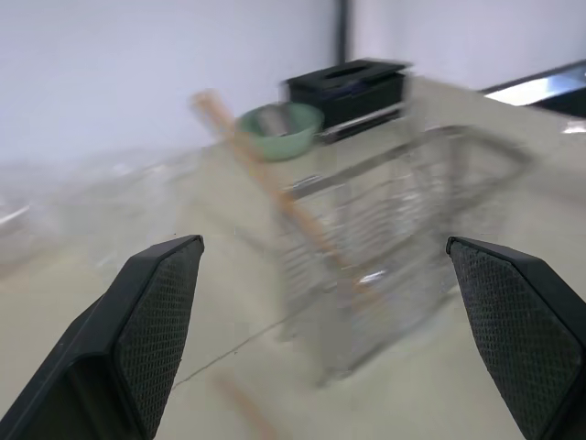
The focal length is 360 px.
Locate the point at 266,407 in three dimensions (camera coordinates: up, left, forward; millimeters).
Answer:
(-138, 19, 267)

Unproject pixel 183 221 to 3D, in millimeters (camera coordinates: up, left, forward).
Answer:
(0, 137, 452)

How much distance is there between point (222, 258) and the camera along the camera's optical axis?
0.40 m

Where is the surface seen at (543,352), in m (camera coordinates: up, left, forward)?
(-0.024, -0.045, 0.064)

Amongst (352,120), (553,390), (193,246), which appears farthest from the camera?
(352,120)

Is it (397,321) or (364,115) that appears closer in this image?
(397,321)

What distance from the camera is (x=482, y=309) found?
86mm

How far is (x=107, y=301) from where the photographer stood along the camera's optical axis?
0.07 m

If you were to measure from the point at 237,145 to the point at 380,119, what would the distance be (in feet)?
1.60

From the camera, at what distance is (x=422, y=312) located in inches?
12.72

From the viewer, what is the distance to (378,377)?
0.28m

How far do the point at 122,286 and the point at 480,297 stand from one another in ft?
0.26

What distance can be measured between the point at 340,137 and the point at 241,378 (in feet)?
1.41

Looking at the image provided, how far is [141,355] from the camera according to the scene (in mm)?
64

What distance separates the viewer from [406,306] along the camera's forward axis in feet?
1.02

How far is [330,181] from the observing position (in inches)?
10.15

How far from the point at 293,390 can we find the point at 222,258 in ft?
0.55

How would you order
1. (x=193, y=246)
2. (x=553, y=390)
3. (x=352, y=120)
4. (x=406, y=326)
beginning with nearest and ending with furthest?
(x=553, y=390) → (x=193, y=246) → (x=406, y=326) → (x=352, y=120)

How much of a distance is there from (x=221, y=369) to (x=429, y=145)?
0.816 feet

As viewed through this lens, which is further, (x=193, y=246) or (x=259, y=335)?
(x=259, y=335)

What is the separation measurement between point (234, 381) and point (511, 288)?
0.26 metres

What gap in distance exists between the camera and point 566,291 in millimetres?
66

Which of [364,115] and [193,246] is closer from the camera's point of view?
[193,246]
